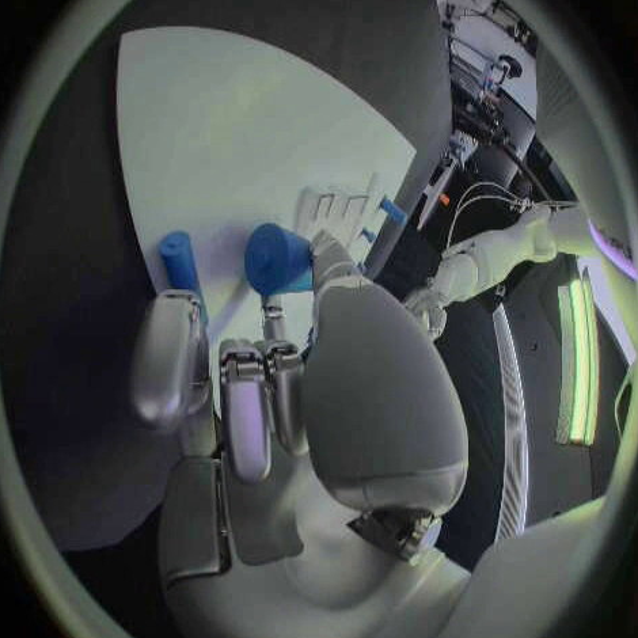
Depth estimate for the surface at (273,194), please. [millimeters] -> 103
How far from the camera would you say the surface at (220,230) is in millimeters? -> 88
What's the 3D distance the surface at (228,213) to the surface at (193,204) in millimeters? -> 22
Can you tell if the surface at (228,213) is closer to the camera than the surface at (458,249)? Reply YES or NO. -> YES
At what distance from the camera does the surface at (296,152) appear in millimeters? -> 95
